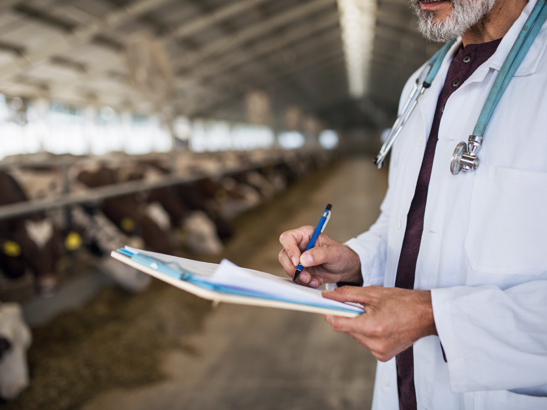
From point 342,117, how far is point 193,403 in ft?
131

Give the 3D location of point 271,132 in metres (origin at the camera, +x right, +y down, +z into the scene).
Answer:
(-0.09, -3.54, 19.76)

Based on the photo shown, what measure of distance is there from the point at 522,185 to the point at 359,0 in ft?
48.6

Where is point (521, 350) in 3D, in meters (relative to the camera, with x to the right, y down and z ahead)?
(0.44, 0.26, 0.71)

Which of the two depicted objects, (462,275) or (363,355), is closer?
(462,275)

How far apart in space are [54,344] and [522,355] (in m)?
2.95

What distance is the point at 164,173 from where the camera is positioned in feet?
20.5

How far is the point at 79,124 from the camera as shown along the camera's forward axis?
1578 cm

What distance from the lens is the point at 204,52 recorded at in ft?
47.0

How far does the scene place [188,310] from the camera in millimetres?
3439

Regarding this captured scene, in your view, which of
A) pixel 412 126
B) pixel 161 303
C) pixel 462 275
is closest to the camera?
pixel 462 275

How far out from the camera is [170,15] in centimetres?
1129

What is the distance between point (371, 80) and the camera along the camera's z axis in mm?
29639

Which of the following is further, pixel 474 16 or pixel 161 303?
pixel 161 303

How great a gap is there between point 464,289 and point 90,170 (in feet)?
16.9

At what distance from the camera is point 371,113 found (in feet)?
128

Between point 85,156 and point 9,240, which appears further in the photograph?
point 85,156

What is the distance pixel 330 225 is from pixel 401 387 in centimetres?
578

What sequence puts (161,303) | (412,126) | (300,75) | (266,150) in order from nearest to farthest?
(412,126) < (161,303) < (266,150) < (300,75)

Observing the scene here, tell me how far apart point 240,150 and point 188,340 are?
9.79m

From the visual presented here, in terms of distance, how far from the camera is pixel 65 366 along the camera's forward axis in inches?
101

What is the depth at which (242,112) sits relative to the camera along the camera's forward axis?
2681 centimetres

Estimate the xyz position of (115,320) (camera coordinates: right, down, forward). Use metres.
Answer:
(-1.25, 0.92, 3.27)
